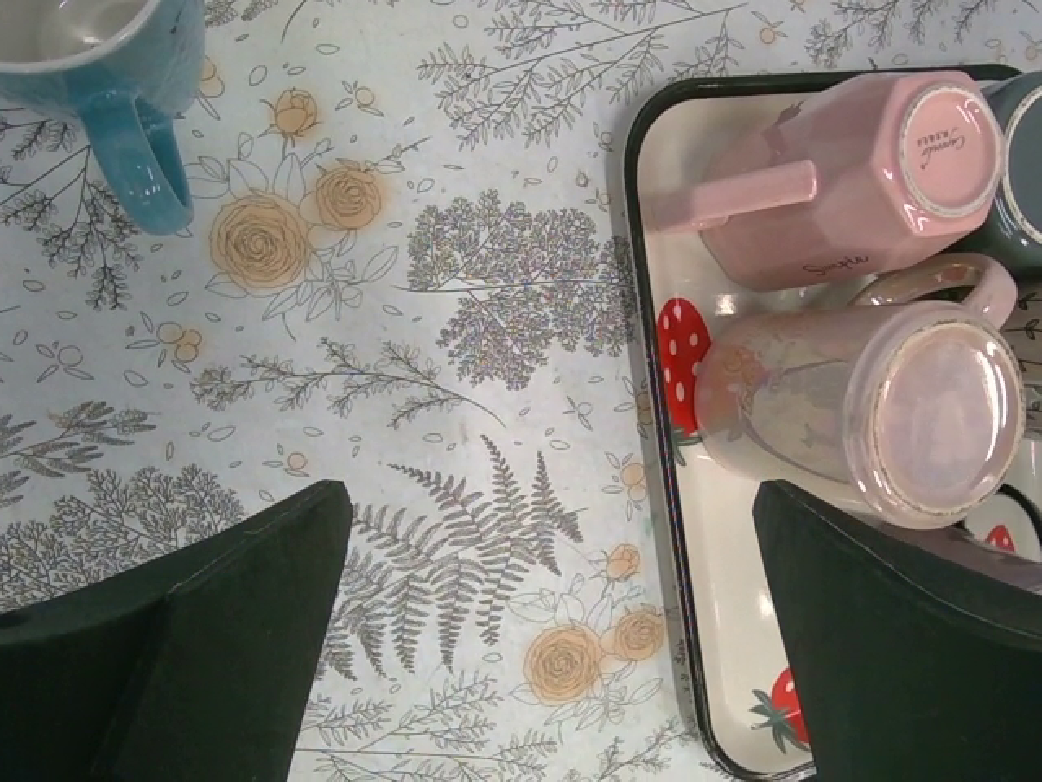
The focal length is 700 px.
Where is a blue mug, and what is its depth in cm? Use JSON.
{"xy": [95, 61], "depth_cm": 18.2}
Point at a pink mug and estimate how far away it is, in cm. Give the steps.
Pixel: (834, 199)
Endpoints: (713, 254), (992, 115)
Apparent size = sqrt((992 - 713)^2 + (254 - 115)^2) = 312 px
Actual size: about 12.4 cm
Distance = focal length * actual size / apparent size = 700 * 12.4 / 312 = 27.8 cm
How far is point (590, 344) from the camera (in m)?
0.34
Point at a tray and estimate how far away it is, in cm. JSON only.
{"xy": [699, 113], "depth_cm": 33.5}
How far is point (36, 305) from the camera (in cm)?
26.8
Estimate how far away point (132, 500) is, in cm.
28.2
